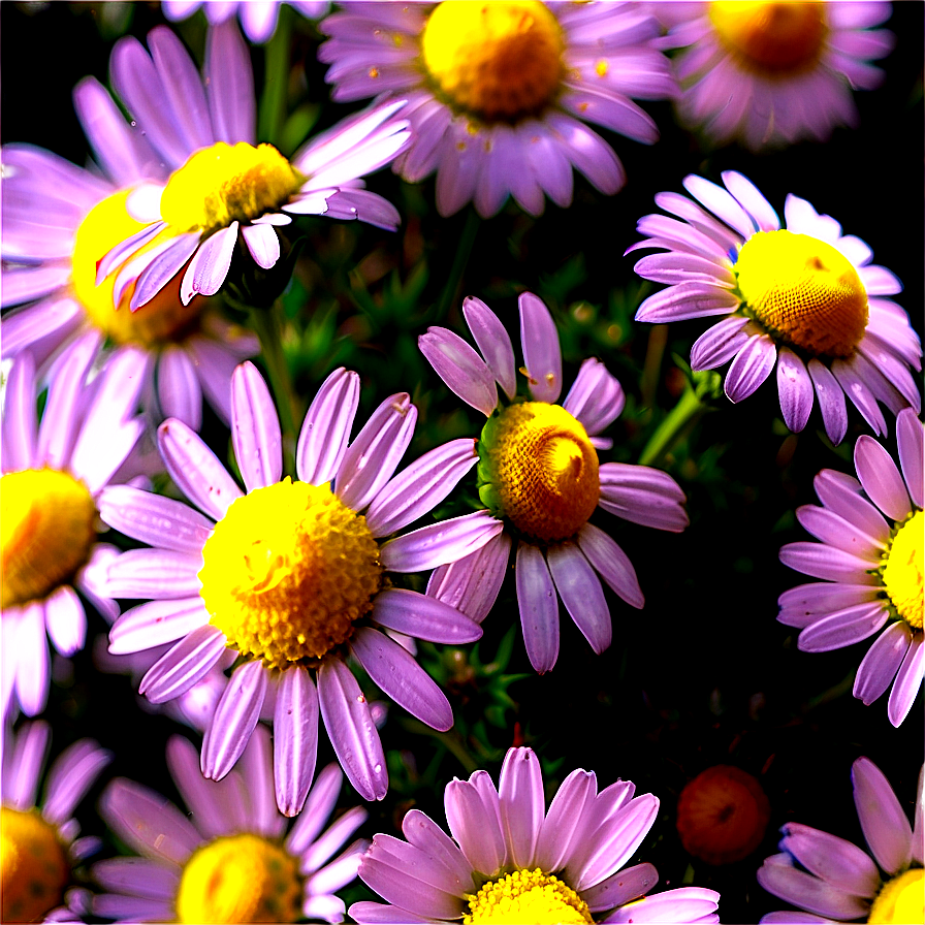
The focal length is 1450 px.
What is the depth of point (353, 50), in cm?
11.9
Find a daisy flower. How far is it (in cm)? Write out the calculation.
Pixel: (289, 580)
Opposite edges: (258, 373), (286, 812)
Size in pixels = sqrt((286 - 258)^2 + (812 - 373)^2) = 440 px
Real size ≈ 3.0 cm
Distance = focal length * real size / size in pixels = 1450 * 3.0 / 440 = 9.9 cm
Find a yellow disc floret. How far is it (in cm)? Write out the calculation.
Pixel: (288, 572)
Opposite edges: (238, 648), (338, 498)
Size in pixels = sqrt((338 - 238)^2 + (648 - 498)^2) = 180 px
Real size ≈ 1.2 cm
Distance = focal length * real size / size in pixels = 1450 * 1.2 / 180 = 9.7 cm
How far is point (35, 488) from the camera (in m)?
0.110
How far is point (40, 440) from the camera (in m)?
0.113
